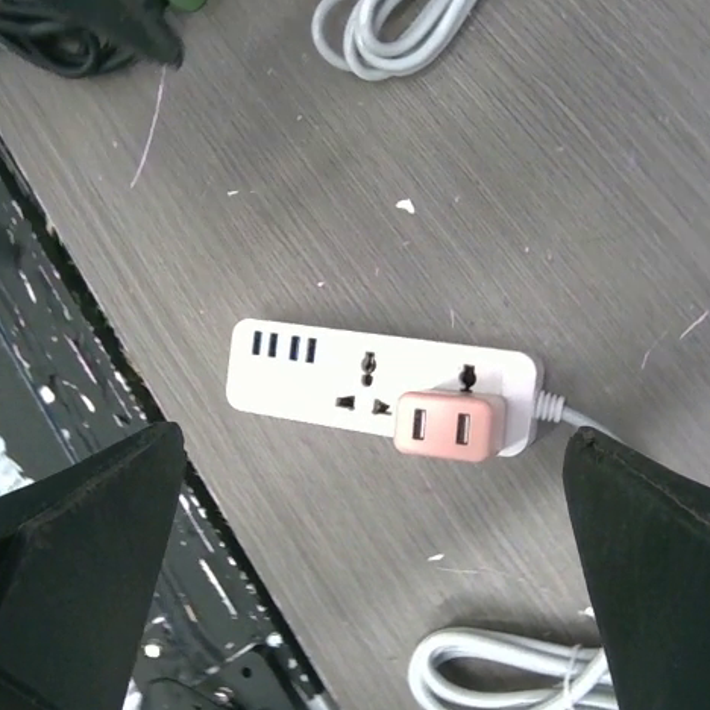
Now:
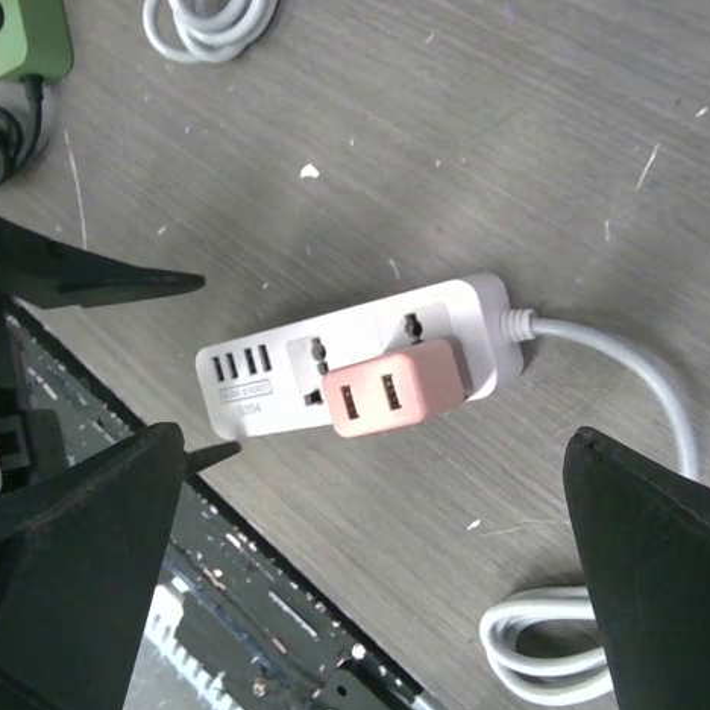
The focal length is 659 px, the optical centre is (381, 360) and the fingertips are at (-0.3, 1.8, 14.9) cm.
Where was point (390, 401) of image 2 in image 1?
[458, 436]
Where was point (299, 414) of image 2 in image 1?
[320, 411]
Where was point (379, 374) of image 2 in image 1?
[457, 411]
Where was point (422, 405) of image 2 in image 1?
[485, 450]
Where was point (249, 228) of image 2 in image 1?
[325, 228]
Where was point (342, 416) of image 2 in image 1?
[405, 433]
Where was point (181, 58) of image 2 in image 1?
[331, 59]
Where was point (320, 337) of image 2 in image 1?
[375, 353]
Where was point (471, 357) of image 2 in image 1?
[513, 420]
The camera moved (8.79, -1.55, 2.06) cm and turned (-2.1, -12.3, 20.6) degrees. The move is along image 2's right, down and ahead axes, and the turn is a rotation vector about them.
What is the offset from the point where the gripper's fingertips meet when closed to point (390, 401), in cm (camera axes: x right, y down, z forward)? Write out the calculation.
In image 1: (458, 436)
Lens distortion: small
With the camera's turn undone = (458, 436) rotated by (2.1, 12.3, -20.6) degrees = (623, 356)
Parallax in x = 623 - 390 = 233 px
Pixels from centre = 623 - 381 = 242 px
Depth = (focal length * move right - pixels from centre * move ahead) / parallax = (659 * 8.79 - 242 * 2.06) / 233 = (5792.61 - 498.52) / 233 = 5294.09 / 233 = 22.7 cm
Right of the camera = (x - centre x) * depth / focal length = (390 - 381) * 22.7 / 659 = 0.3 cm
Down from the camera = (y - centre y) * depth / focal length = (401 - 360) * 22.7 / 659 = 1.4 cm
Offset = (right, down, depth) - fingertips = (0.3, 1.4, 22.7) - (-0.3, 1.8, 14.9) = (0.6, -0.4, 7.8) cm
Would closing now pinch that exact spot? no
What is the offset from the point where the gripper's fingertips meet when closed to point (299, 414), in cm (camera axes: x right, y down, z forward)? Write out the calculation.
In image 1: (320, 411)
Lens distortion: small
With the camera's turn undone = (320, 411) rotated by (2.1, 12.3, -20.6) degrees = (477, 380)
Parallax in x = 477 - 299 = 178 px
Pixels from centre = 477 - 381 = 96 px
Depth = (focal length * move right - pixels from centre * move ahead) / parallax = (659 * 8.79 - 96 * 2.06) / 178 = (5792.61 - 197.76) / 178 = 5594.85 / 178 = 31.4 cm
Right of the camera = (x - centre x) * depth / focal length = (299 - 381) * 31.4 / 659 = -3.9 cm
Down from the camera = (y - centre y) * depth / focal length = (414 - 360) * 31.4 / 659 = 2.6 cm
Offset = (right, down, depth) - fingertips = (-3.9, 2.6, 31.4) - (-0.3, 1.8, 14.9) = (-3.6, 0.8, 16.5) cm
Would closing now pinch that exact spot? no
